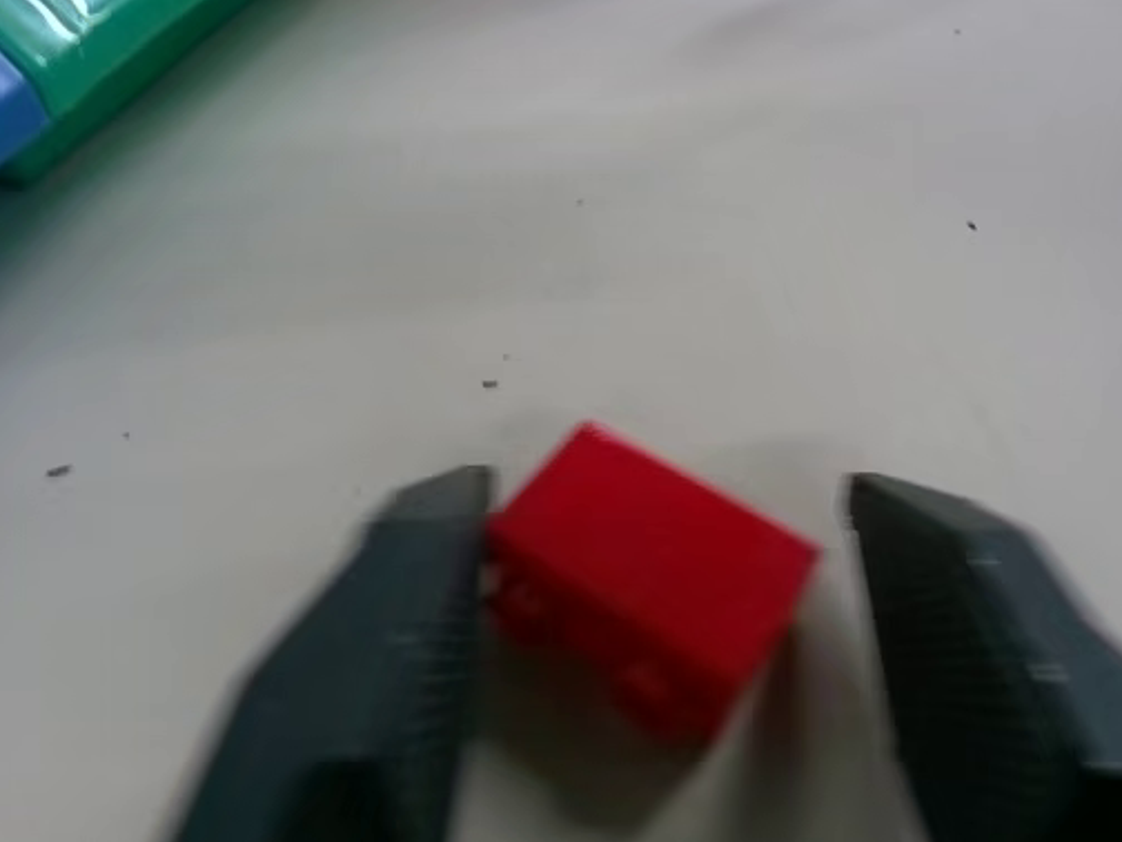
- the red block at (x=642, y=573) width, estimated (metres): 0.033
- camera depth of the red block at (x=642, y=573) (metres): 0.095
